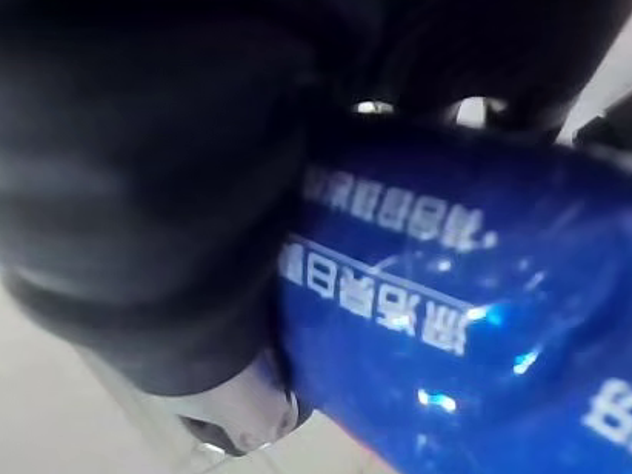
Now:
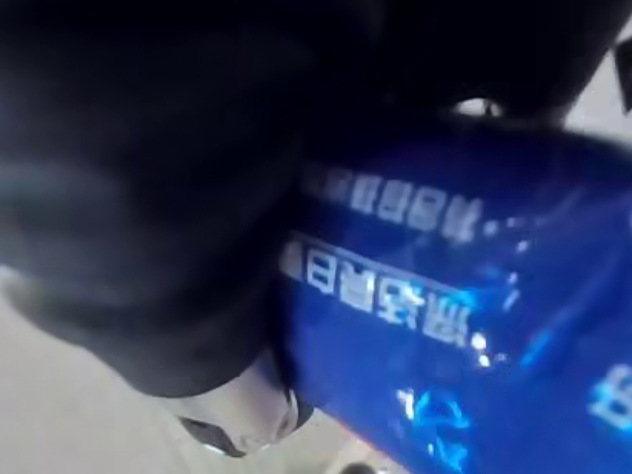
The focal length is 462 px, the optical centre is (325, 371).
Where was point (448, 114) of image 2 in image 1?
on the gripper
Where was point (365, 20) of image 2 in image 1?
on the gripper
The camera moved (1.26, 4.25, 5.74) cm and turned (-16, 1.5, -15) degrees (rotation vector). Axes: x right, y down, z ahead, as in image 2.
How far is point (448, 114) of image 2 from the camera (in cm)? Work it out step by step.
Match in image 1: it moves with the camera, so can't triangulate
Depth ≈ 6.7 cm
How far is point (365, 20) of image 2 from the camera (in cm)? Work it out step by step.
Match in image 1: it moves with the camera, so can't triangulate
Depth ≈ 5.7 cm
